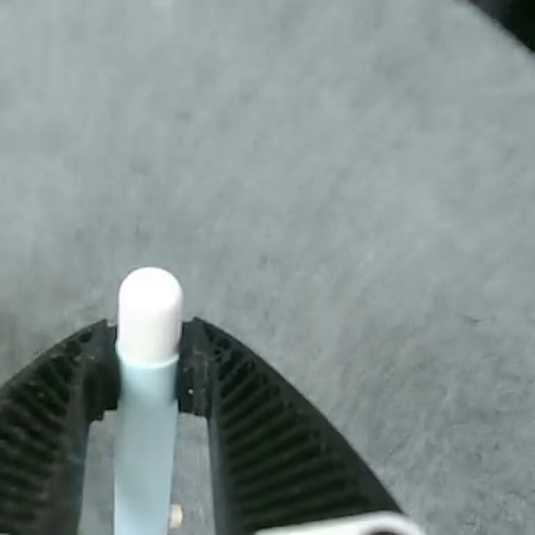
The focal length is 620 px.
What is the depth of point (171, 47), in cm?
33.3
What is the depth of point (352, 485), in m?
0.090
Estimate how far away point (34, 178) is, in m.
0.309
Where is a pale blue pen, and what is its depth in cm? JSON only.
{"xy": [145, 420], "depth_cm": 13.6}
